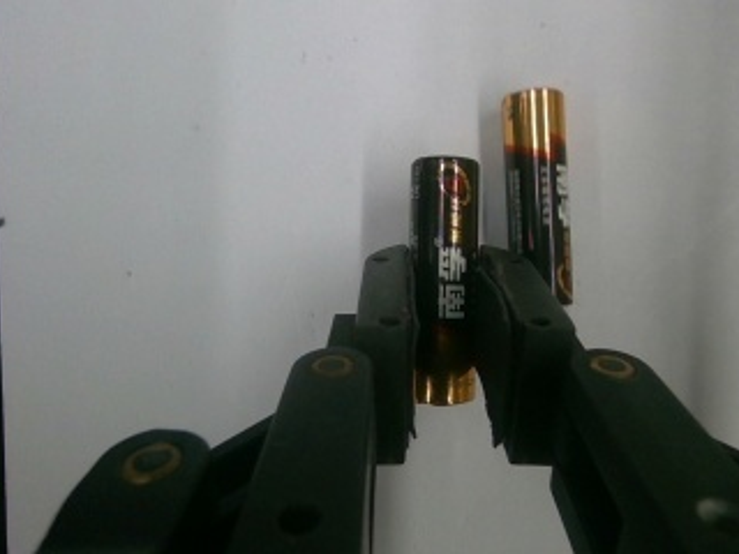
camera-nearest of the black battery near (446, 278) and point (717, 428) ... The black battery near (446, 278)
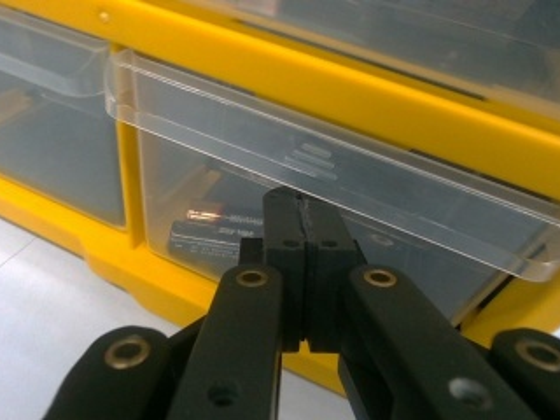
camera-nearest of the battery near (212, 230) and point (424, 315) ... Point (424, 315)
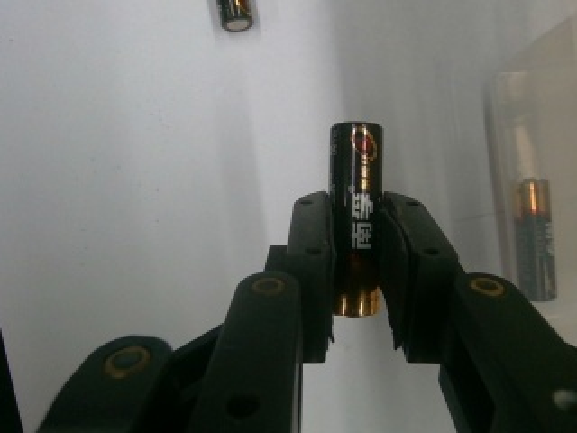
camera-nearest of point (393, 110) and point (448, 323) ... Point (448, 323)
